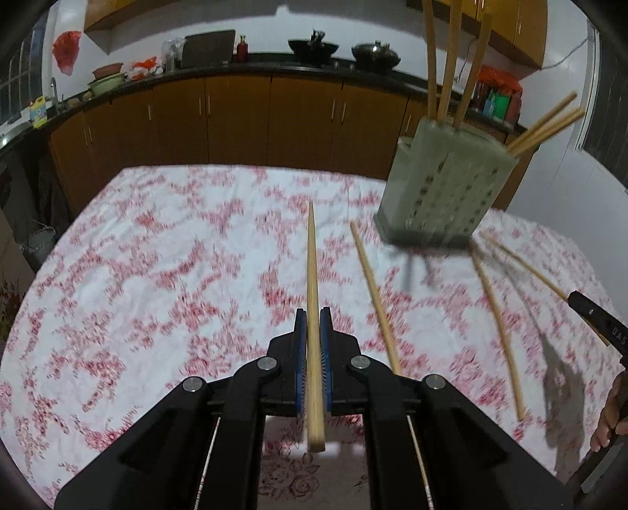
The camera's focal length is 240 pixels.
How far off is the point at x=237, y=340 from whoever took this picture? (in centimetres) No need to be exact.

~17 centimetres.

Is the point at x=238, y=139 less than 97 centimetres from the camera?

No.

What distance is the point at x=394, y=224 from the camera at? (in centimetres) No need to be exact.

~25 centimetres.

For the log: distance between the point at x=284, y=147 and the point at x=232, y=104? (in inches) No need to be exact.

~16 inches.

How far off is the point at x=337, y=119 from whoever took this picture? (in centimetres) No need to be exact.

~119 centimetres.

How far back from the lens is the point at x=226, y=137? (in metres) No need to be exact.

~1.26 metres.

